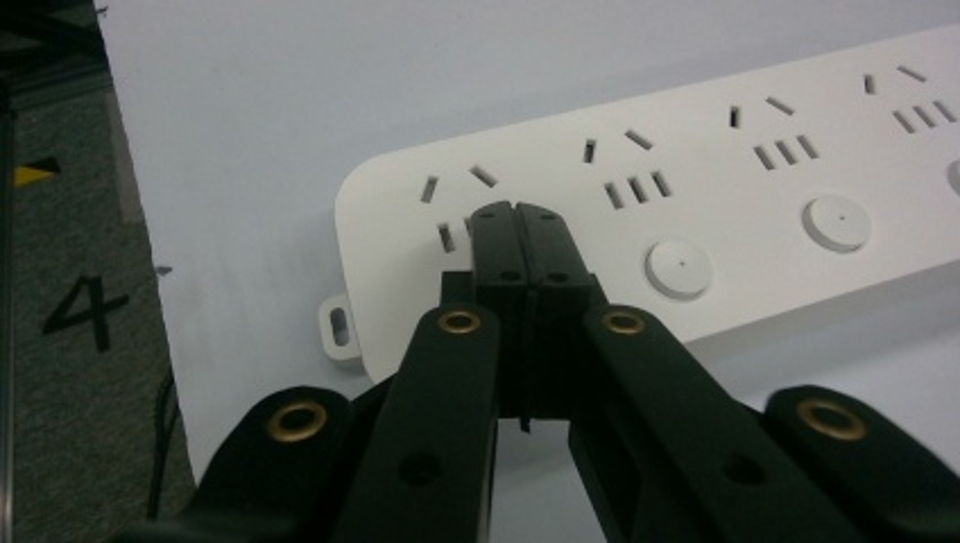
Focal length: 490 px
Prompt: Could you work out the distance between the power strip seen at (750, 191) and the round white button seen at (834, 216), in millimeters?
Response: I get 19 millimeters.

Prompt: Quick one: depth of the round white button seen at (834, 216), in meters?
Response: Roughly 0.117 meters.

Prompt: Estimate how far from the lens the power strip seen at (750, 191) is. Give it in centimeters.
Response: 12.3 centimeters.

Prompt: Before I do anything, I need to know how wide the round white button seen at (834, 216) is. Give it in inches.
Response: Just about 0.6 inches.

